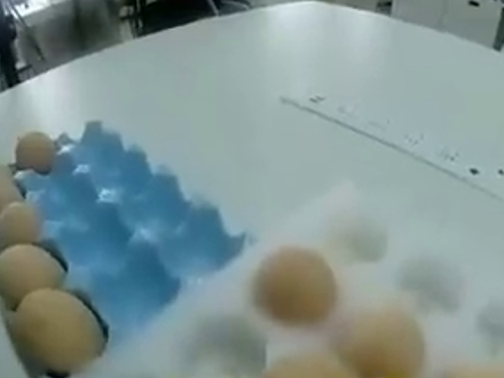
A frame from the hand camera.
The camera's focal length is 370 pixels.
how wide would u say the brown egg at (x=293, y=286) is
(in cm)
4.1 centimetres

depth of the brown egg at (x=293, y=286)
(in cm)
17.7 centimetres

